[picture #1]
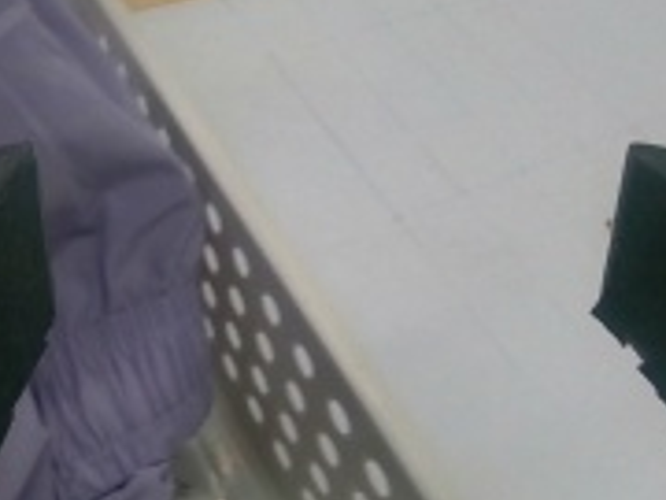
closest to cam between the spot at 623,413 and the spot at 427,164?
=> The spot at 623,413.
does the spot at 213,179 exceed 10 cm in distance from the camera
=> Yes.
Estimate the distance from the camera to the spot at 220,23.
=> ~35.5 cm.
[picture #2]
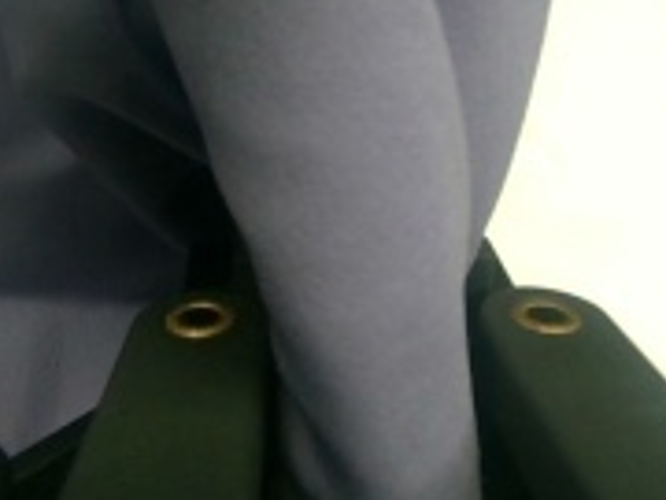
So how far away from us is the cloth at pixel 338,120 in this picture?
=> ~6.8 cm.
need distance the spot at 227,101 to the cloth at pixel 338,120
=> ~1.0 cm.
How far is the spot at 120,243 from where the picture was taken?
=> ~12.3 cm.
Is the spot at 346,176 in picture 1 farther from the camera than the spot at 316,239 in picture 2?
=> Yes.
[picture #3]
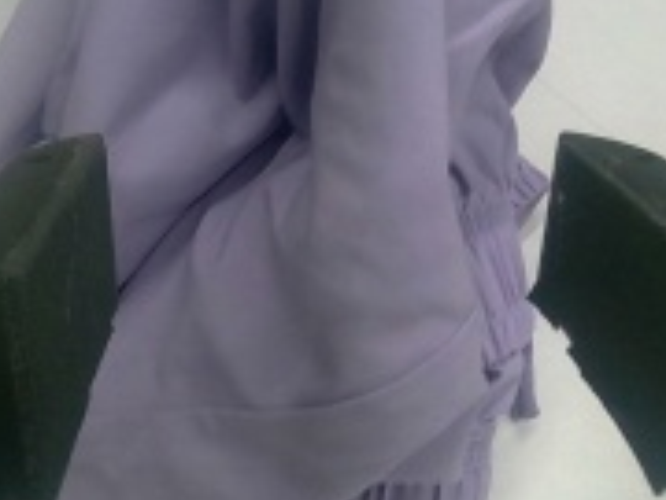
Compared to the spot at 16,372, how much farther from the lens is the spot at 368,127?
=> ~6.8 cm.
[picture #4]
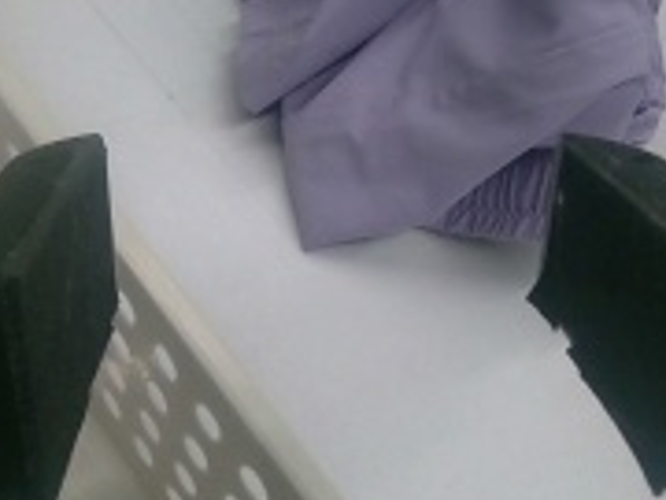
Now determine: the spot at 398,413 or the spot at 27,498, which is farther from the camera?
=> The spot at 398,413.
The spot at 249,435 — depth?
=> ~14.2 cm.
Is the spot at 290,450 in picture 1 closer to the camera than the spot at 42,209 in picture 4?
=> No.
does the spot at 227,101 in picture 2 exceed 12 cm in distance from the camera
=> No.
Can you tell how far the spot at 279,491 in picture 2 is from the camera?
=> ~7.8 cm.
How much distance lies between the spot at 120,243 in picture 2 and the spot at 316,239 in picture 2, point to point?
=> ~6.2 cm.
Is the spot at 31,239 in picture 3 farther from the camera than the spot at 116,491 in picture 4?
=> No.
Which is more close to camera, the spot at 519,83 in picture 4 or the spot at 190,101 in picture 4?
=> The spot at 519,83 in picture 4.
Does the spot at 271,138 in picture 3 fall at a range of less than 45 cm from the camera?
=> Yes.
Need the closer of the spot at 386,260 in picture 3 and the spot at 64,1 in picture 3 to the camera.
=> The spot at 386,260 in picture 3.
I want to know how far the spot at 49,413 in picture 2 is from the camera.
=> ~13.5 cm.
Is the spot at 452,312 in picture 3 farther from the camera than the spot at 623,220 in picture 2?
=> No.
